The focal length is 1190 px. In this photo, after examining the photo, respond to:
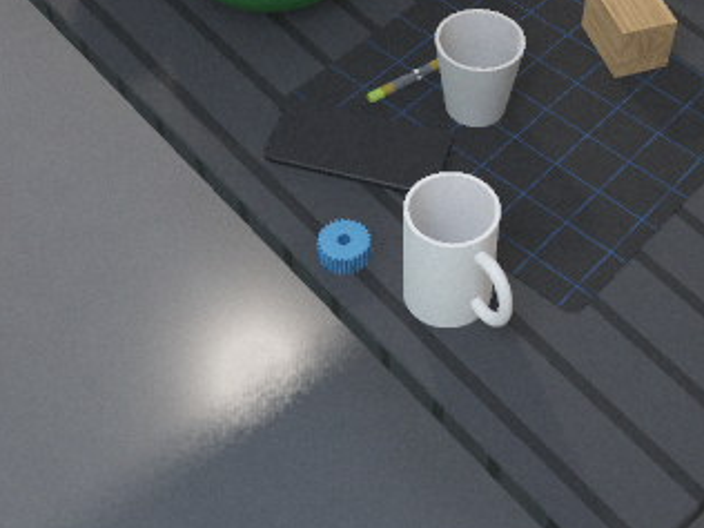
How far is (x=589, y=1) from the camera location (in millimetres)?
1047

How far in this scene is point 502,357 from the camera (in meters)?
0.871

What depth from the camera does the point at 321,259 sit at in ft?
3.025

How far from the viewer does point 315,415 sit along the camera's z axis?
1.698 metres

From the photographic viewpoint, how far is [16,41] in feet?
7.064

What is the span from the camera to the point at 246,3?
1039 mm

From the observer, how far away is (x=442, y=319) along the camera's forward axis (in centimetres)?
88.0
